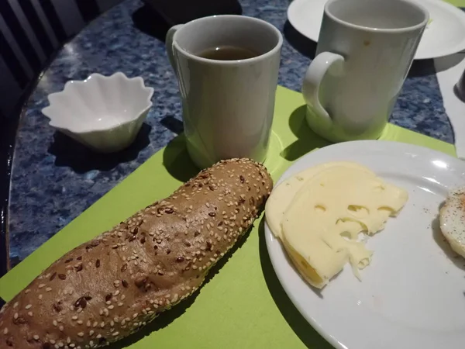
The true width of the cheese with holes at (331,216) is 9cm.
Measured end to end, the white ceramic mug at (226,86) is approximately 11cm.
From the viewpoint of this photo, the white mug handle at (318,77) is 43cm away.
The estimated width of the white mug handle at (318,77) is 3cm.
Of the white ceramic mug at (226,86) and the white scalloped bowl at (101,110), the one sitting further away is the white scalloped bowl.
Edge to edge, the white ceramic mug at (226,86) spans 8cm.
